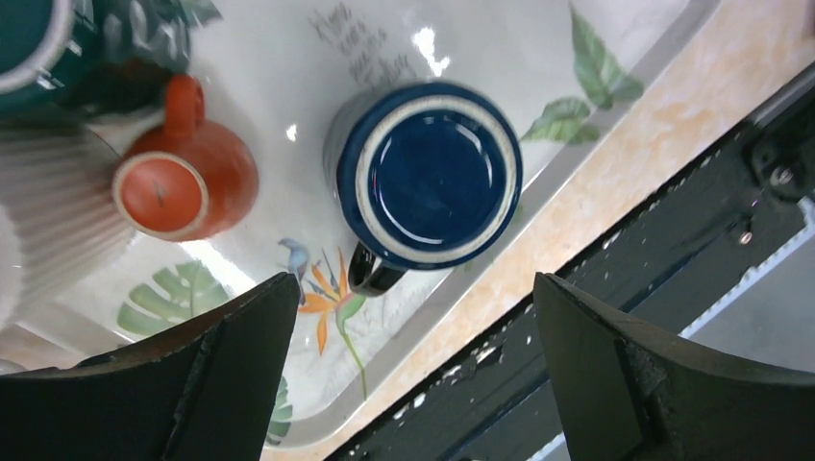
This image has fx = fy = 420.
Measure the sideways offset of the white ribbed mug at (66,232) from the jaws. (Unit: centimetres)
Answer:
left: 13.8 cm
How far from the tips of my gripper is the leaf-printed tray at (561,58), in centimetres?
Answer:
19.6 cm
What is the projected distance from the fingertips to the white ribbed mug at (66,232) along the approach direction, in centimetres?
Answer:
2.3 cm
